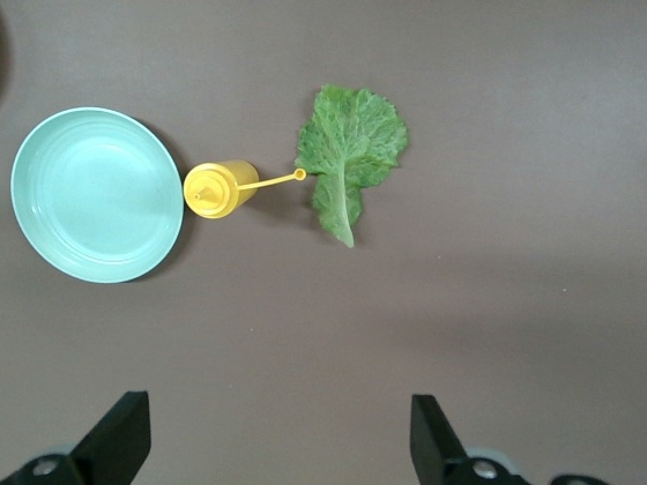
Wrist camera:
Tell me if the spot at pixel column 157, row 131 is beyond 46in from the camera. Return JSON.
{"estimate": false}
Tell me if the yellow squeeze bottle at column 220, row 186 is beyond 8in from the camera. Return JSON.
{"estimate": true}
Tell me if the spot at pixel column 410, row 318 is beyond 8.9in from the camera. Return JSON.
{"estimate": true}
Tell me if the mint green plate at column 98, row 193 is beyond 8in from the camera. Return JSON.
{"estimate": true}
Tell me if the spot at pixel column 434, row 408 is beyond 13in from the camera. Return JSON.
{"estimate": false}
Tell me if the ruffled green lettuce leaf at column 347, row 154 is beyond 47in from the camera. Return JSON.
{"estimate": false}
